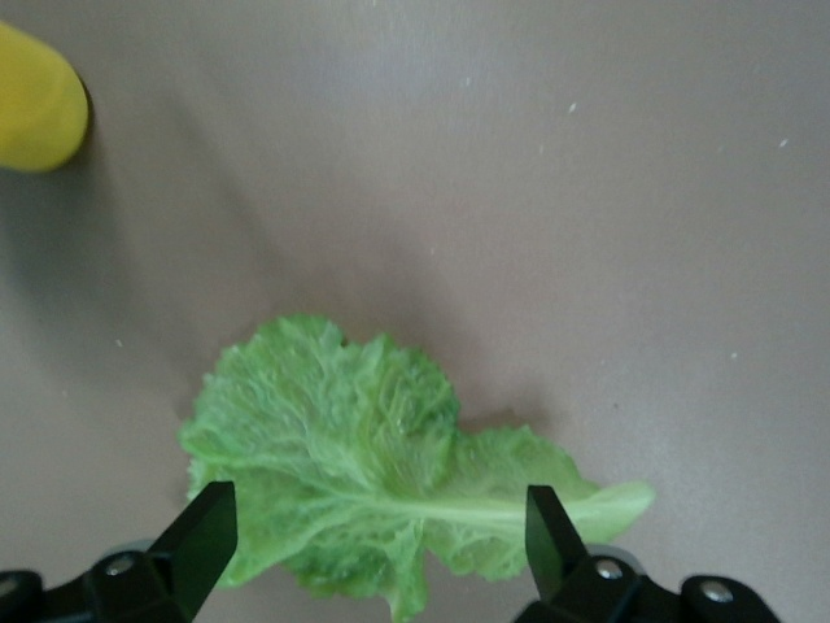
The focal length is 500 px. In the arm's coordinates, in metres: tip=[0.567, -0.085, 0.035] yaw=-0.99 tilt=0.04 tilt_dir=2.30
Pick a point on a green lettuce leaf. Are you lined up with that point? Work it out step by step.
Green lettuce leaf: pixel (341, 447)
Spot straight below the gripper: (391, 462)
Offset right in the image ~ -0.018 m
Offset up in the image ~ 0.007 m
Image right, in the arm's axes = (cos(yaw), sin(yaw)) = (cos(-0.99), sin(-0.99)) = (0.549, -0.836)
Image up, in the arm's axes = (-sin(yaw), cos(yaw)) = (0.836, 0.549)
Move = offset right * image right + offset up * image up = -0.018 * (0.549, -0.836) + 0.007 * (0.836, 0.549) = (-0.004, 0.019) m
Target = tip + move = (0.567, -0.085) + (-0.004, 0.019) = (0.563, -0.066) m
Length of the move = sqrt((-0.004)**2 + 0.019**2) = 0.019 m
Lined up (within 0.02 m)? 0.019 < 0.02, so yes
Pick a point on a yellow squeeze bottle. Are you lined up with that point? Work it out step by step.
Yellow squeeze bottle: pixel (44, 107)
Spot straight below the gripper: (391, 462)
Offset right in the image ~ -0.109 m
Offset up in the image ~ 0.128 m
Image right, in the arm's axes = (cos(yaw), sin(yaw)) = (cos(-0.99), sin(-0.99)) = (0.549, -0.836)
Image up, in the arm's axes = (-sin(yaw), cos(yaw)) = (0.836, 0.549)
Move = offset right * image right + offset up * image up = -0.109 * (0.549, -0.836) + 0.128 * (0.836, 0.549) = (0.047, 0.161) m
Target = tip + move = (0.567, -0.085) + (0.047, 0.161) = (0.614, 0.076) m
Length of the move = sqrt(0.047**2 + 0.161**2) = 0.168 m
Lined up (within 0.02 m)? 0.168 >= 0.02, so no
